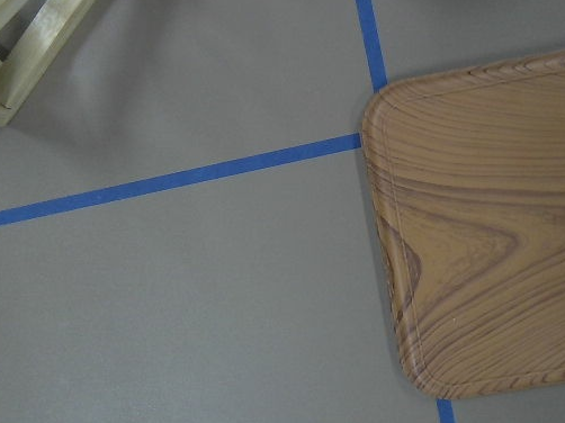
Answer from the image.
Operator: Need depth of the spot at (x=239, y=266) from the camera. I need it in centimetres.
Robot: 36.4
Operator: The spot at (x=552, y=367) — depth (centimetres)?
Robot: 34.5
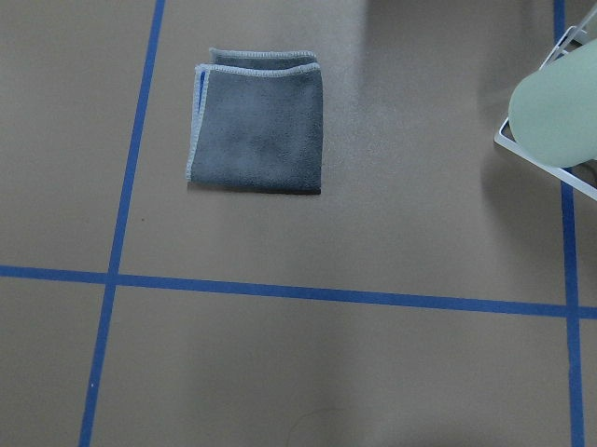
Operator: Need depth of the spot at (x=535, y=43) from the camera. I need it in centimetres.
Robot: 40.7
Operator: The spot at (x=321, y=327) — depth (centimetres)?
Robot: 37.0
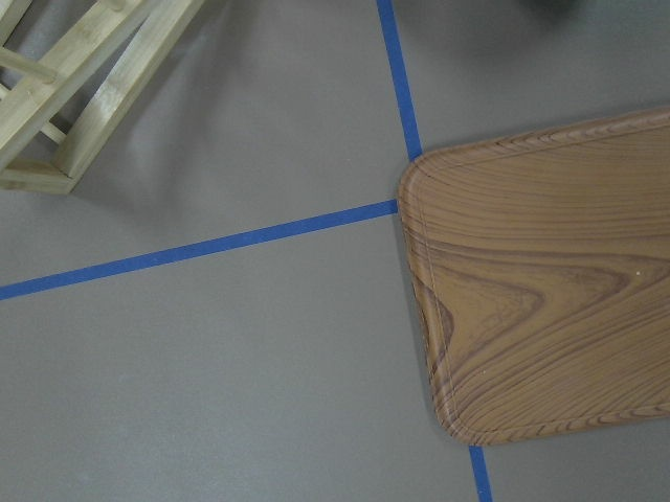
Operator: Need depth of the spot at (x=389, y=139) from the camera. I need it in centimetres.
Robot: 34.8
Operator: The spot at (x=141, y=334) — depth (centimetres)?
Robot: 37.0
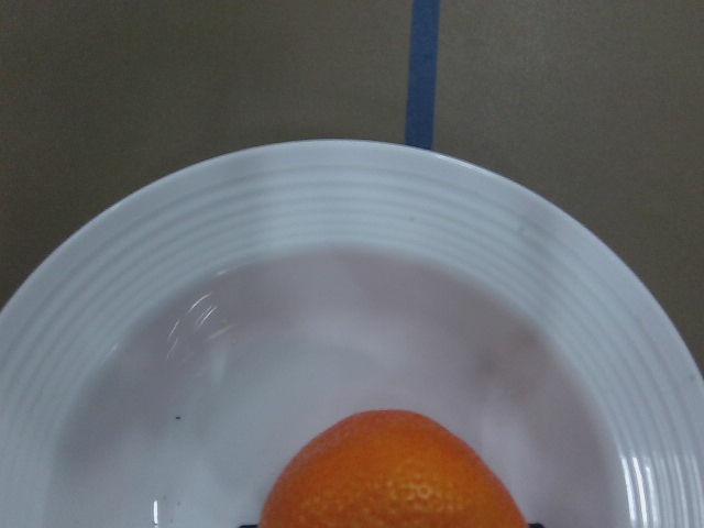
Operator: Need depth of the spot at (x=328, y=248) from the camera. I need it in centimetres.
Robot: 15.2
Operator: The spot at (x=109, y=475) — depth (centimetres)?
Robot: 15.0
